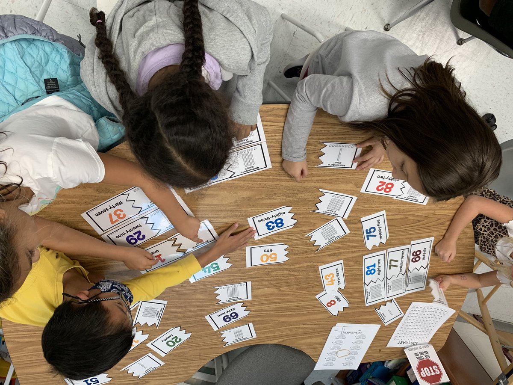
- How wide is the number card at 123,209, so I know how far to open the claw in millimeters? Digits only.
= 75
- Judging by the image, how wide do you think the card with jagged edge at 140,229 is in millimeters? Digits only.
= 66
- i need the depth for the gray hoodie at 346,84
Answer in millimeters. Digits only.
= 972
- Grasp planning: width of the girl with long brown hair at 394,114 in millimeters? Digits only.
= 305
